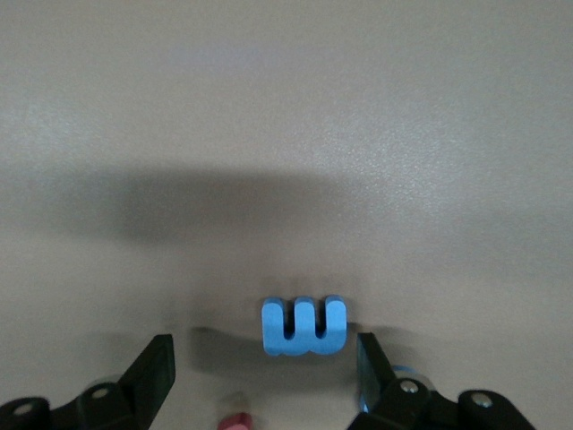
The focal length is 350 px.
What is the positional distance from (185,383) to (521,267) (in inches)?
6.32

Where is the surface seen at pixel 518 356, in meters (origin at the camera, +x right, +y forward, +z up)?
(0.104, 0.154, -0.063)

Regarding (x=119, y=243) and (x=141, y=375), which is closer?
(x=141, y=375)

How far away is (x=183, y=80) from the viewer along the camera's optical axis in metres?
0.15

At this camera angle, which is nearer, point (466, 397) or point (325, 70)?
point (466, 397)

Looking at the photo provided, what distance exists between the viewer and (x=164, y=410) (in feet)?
0.53

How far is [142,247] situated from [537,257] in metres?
0.17

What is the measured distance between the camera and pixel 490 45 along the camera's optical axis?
143 millimetres

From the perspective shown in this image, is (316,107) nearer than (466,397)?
No

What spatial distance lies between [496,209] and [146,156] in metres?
0.15

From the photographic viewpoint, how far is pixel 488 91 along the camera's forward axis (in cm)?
14.4

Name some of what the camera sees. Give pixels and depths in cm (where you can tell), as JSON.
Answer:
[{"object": "pink-red letter", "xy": [235, 421]}, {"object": "blue E-shaped letter", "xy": [305, 326], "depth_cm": 14.8}]

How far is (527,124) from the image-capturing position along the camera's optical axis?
0.476ft

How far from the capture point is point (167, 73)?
147 millimetres

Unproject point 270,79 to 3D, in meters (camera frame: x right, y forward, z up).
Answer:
(-0.007, 0.146, 0.058)

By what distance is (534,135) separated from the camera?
145 millimetres

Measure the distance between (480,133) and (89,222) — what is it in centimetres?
17.5

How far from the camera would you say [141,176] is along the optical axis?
0.15 meters
